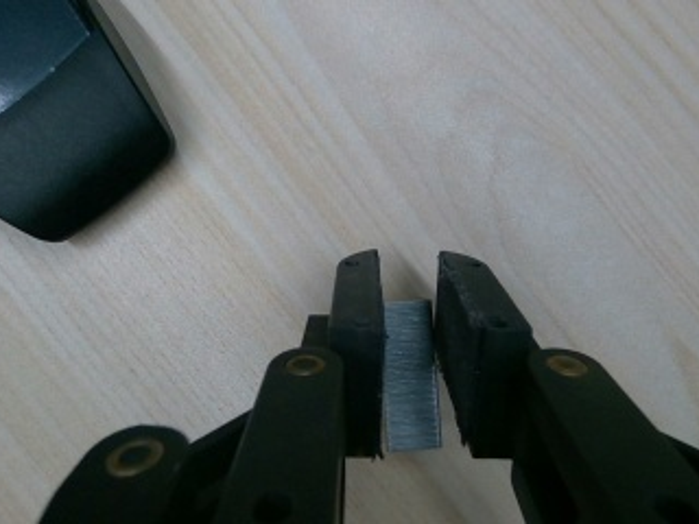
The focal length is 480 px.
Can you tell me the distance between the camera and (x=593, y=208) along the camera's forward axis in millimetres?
119

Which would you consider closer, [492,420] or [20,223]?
[492,420]

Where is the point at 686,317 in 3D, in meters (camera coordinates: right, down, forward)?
(0.086, 0.014, 0.117)

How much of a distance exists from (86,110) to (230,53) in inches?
1.48

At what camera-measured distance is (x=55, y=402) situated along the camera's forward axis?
0.389 ft

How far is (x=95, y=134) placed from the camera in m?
0.11

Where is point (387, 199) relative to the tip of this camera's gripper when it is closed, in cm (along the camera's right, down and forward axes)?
(-0.3, -2.2, 0.8)

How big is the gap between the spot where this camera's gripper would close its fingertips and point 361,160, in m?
0.04

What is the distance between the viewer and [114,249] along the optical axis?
0.394ft

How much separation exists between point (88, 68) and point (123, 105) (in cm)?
1.0

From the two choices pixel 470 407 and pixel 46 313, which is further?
pixel 46 313

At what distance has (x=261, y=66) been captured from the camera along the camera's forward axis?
122 millimetres

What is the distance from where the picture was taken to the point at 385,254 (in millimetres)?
119

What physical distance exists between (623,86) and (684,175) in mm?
28

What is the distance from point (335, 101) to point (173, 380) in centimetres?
8.1

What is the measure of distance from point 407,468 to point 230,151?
0.297 ft

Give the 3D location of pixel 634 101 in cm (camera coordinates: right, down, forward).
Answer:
(7.4, -4.2, 12.0)

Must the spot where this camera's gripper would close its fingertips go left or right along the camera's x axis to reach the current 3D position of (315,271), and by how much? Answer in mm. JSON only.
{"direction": "left", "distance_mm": 21}

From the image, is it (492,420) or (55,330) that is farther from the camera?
(55,330)

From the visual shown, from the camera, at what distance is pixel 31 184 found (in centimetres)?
10.7

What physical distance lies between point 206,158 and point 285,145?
0.02m

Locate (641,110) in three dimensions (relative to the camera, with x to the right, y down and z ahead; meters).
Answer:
(0.076, -0.040, 0.120)

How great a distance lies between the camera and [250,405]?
0.12m

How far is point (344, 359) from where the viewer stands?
2.92 inches

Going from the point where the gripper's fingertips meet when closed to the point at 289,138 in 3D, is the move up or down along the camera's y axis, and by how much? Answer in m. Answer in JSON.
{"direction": "up", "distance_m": 0.038}
